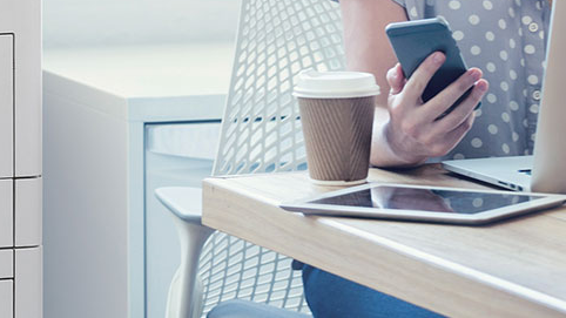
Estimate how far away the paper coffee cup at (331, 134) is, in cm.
381.1
